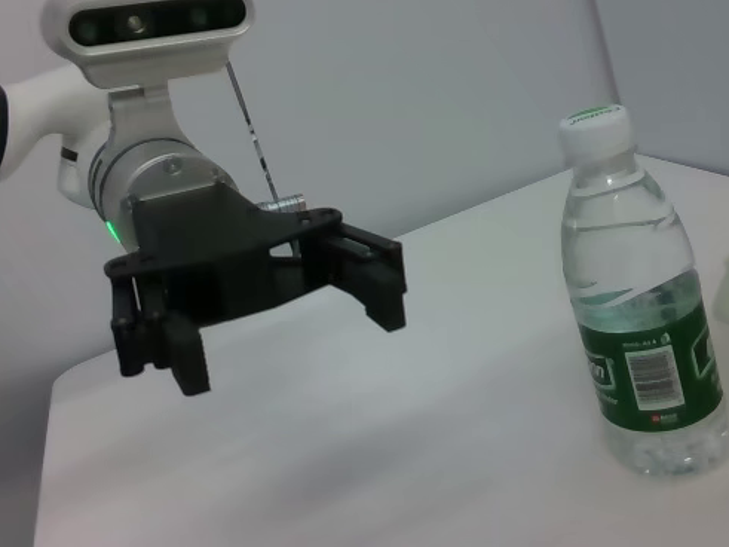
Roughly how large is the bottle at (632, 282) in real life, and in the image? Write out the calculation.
Physical size ~ 17.9 cm
Endpoints: (593, 108), (676, 473)
Size in the image = sqrt((676 - 593)**2 + (473 - 108)**2) = 374 px
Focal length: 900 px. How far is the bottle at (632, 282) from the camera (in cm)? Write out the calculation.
Distance from the camera = focal length * physical size / size in the image = 900 * 17.9 / 374 = 43.1 cm
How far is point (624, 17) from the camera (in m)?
0.852
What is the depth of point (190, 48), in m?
0.398
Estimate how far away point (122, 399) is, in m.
0.716
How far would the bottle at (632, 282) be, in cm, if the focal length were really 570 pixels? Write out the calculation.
Distance from the camera = focal length * physical size / size in the image = 570 * 17.9 / 374 = 27.3 cm
